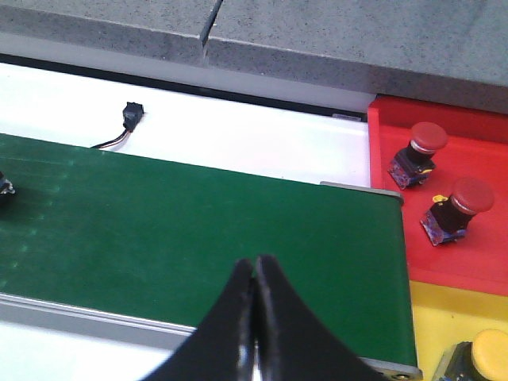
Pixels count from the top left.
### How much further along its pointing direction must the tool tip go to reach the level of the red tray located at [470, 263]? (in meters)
0.249 meters

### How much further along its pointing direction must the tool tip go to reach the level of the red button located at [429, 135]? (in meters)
0.298 meters

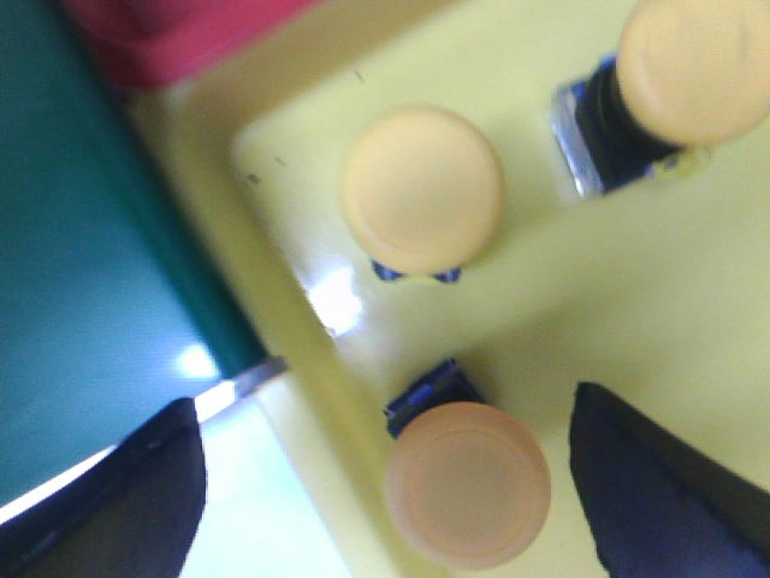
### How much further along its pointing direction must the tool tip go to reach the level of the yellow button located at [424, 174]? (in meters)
0.037 meters

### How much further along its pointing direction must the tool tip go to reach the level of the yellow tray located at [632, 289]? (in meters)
0.094 meters

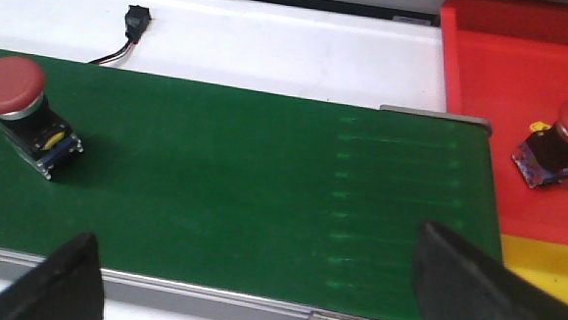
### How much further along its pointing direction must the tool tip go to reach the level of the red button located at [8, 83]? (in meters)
0.150 meters

